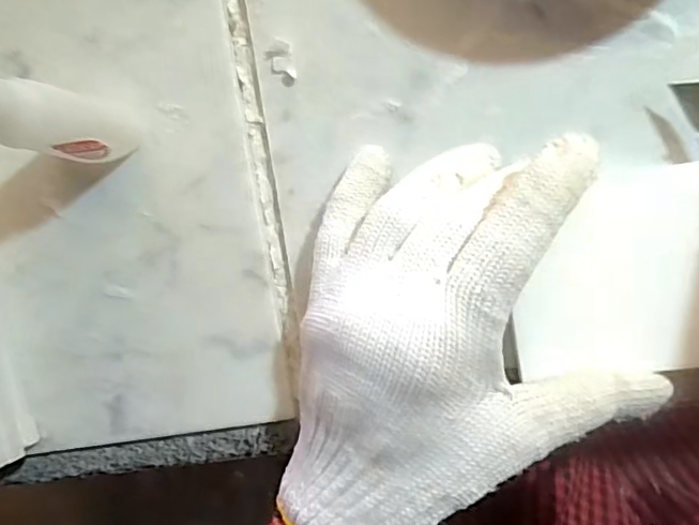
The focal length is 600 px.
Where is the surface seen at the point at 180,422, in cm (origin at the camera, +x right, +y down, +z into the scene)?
(-7.4, 7.0, 26.1)

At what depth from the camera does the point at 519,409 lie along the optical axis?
212mm

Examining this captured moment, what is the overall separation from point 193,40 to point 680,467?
0.470 metres

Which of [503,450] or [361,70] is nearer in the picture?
[503,450]

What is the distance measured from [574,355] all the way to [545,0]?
14.1 cm

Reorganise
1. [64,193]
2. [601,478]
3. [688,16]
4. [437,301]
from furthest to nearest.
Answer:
[601,478], [64,193], [688,16], [437,301]

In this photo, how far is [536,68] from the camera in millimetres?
244

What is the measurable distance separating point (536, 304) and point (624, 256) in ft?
0.123

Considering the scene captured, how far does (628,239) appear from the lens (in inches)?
9.22

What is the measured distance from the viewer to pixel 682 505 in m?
0.423

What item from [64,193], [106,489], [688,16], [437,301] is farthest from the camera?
[106,489]

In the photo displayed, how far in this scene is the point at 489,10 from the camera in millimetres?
246

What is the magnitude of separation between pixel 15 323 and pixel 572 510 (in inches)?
14.65

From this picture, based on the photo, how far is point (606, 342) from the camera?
234mm

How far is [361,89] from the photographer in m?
0.252

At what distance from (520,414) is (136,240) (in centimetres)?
17.3

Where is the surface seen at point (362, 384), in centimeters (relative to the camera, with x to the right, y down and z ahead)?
(0.4, 4.0, 19.9)

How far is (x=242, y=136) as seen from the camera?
260 millimetres

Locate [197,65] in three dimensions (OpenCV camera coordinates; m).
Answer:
(-0.066, -0.085, 0.259)

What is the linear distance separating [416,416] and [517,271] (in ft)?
0.186

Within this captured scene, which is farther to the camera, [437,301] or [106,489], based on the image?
[106,489]

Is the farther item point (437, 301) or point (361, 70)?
point (361, 70)

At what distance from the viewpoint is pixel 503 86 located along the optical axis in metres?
0.245
